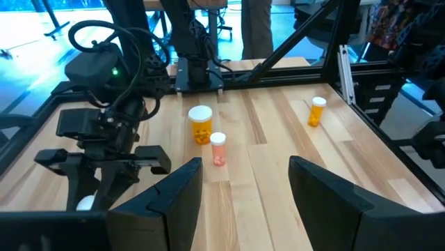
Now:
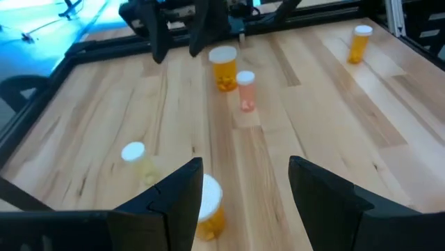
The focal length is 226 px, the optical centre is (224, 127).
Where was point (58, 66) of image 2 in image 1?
[42, 105]
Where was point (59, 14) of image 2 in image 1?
[44, 34]
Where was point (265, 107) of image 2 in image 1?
[234, 162]
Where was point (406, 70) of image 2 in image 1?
[353, 136]
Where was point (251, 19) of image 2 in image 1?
[229, 75]
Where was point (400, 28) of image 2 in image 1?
[351, 97]
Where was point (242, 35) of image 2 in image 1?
[220, 90]
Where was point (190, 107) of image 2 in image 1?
hidden
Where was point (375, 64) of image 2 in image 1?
[329, 128]
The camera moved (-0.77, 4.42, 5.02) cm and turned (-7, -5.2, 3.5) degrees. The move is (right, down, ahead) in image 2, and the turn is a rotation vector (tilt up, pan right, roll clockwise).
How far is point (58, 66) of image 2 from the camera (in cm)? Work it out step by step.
Same point in image 1: (42, 105)
Lens distortion: small
Without the rotation = (42, 105) rotated by (7, 5.2, -3.5) degrees = (69, 89)
Disparity in y = 89 - 66 = 23 px
Pixels from centre = 89 - 127 = -38 px
Depth = (focal length * move down - pixels from centre * move ahead) / disparity = (226 * 4.42 - (-38) * 5.02) / 23 = (998.92 - (-190.76)) / 23 = 1189.68 / 23 = 51.7 cm
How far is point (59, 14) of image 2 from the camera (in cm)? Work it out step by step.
Same point in image 1: (44, 34)
Lens distortion: small
Without the rotation = (44, 34) rotated by (7, 5.2, -3.5) degrees = (61, 18)
Disparity in y = 18 - 14 = 4 px, too small to triangulate
Depth ~ 338.1 cm
